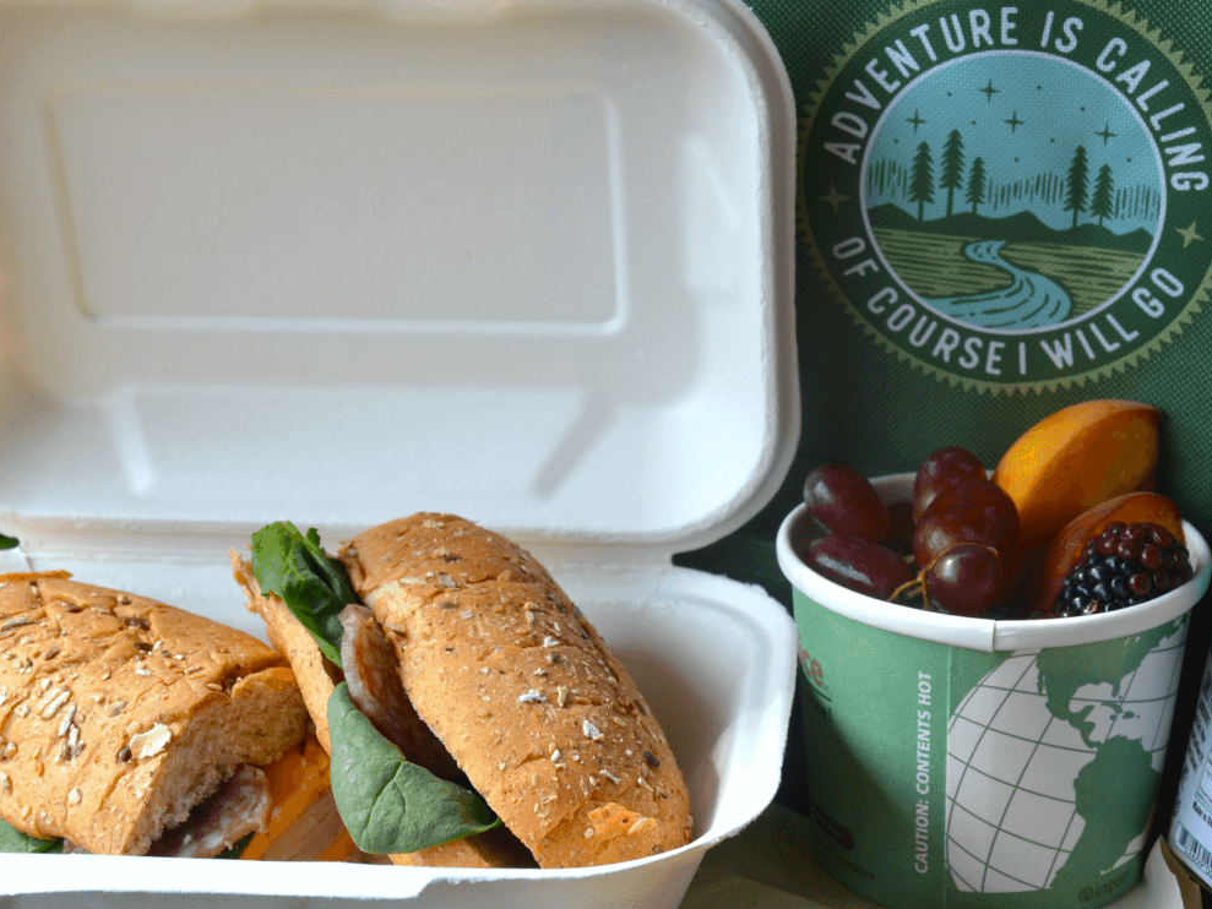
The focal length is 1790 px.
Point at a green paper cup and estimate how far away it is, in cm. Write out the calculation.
Location: (984, 744)
Edge pixels: (800, 697), (1158, 790)
Apparent span = sqrt((1158 - 800)^2 + (790 - 697)^2) = 370 px
True span ≈ 8.8 cm
Depth = focal length * true span / apparent span = 1790 * 8.8 / 370 = 42.6 cm
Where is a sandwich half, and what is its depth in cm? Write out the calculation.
Location: (473, 687)
Edge pixels: (266, 532), (685, 843)
Apparent span = sqrt((685 - 266)^2 + (843 - 532)^2) = 522 px
True span ≈ 12.5 cm
Depth = focal length * true span / apparent span = 1790 * 12.5 / 522 = 42.9 cm
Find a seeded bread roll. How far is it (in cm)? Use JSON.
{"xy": [85, 706], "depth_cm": 42.7}
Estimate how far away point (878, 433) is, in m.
0.502
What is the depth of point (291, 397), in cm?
53.6
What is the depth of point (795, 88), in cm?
46.4
